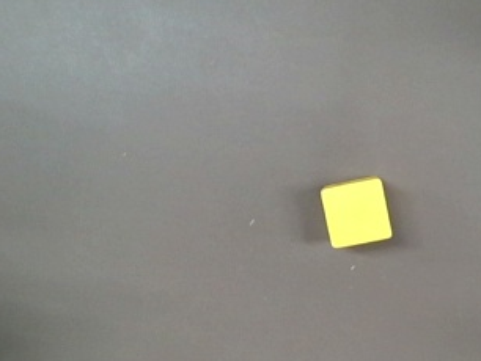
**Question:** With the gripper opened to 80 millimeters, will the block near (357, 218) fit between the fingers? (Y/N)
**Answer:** Y.

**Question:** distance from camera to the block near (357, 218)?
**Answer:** It's about 49.3 centimeters away.

